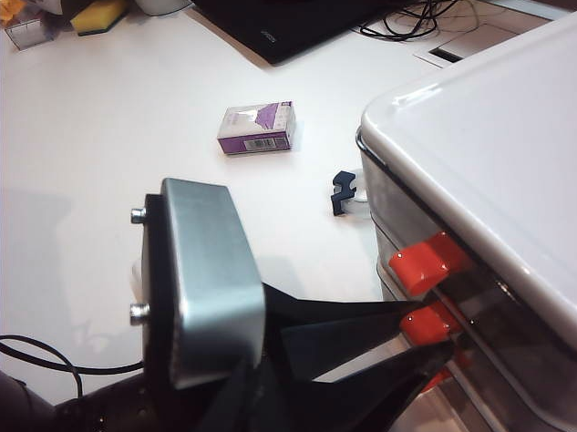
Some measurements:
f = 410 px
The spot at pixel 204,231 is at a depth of 4.8 inches.
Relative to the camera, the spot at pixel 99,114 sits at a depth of 23.2 inches.
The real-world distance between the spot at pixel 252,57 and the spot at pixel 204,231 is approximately 21.4 inches.
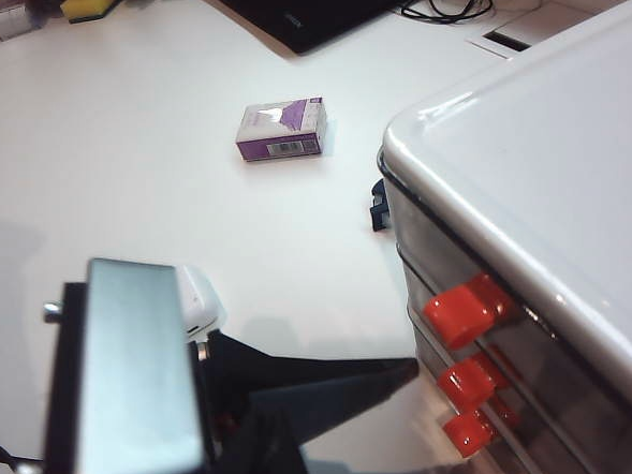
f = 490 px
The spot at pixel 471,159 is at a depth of 6.2 inches.
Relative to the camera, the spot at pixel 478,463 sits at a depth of 9.7 inches.
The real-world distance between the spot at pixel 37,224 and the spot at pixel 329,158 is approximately 11.3 inches.
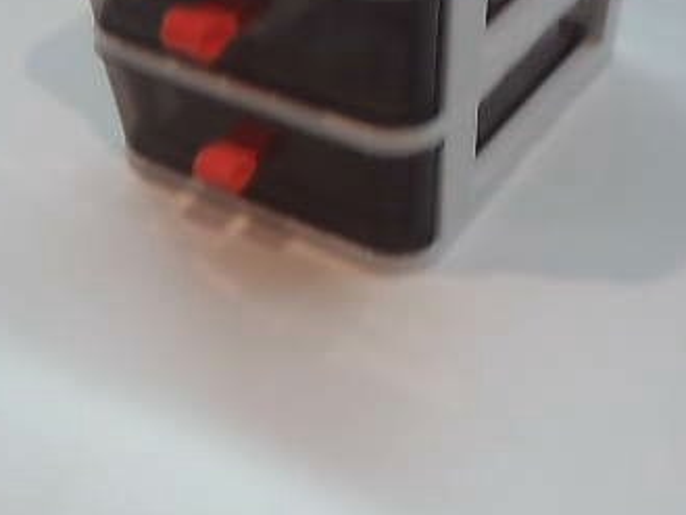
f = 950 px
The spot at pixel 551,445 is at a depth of 10.3 inches.
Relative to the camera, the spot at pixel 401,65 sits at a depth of 10.3 inches.
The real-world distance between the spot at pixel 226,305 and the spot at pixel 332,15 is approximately 3.9 inches.
